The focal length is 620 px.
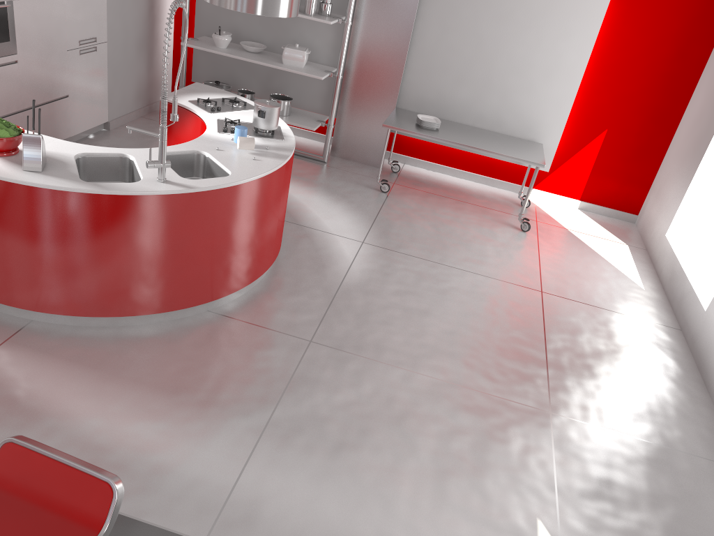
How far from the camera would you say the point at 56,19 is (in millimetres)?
5071

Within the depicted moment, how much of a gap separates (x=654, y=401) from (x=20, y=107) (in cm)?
516

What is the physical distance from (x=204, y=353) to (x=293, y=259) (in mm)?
1320

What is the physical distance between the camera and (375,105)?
21.2 feet

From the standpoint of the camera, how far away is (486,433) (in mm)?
3411

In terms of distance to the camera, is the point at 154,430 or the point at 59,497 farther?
the point at 154,430

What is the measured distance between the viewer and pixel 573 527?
2.96 m

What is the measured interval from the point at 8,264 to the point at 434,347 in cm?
253

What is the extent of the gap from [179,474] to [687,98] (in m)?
5.85

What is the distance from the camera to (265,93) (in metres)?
6.74

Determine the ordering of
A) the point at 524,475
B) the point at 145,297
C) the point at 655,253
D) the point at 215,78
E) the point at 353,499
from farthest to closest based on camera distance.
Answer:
the point at 215,78
the point at 655,253
the point at 145,297
the point at 524,475
the point at 353,499

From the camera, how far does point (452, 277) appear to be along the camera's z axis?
193 inches

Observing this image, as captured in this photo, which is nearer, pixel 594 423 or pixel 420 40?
pixel 594 423

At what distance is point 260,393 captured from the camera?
3351mm

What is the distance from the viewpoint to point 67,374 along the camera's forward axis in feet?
10.5

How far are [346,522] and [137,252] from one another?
5.85 ft

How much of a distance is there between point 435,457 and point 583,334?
1.90 meters

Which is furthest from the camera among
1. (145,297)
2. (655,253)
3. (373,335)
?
(655,253)

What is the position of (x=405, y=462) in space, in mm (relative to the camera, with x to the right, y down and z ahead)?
(244, 978, 3114)

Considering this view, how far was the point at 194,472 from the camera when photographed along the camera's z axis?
9.25ft

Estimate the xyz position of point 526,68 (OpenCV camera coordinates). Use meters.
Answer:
(1.66, -1.95, 6.03)

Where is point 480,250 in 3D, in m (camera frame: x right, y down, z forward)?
(1.08, -0.15, 5.41)

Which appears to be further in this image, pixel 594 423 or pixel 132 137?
pixel 132 137
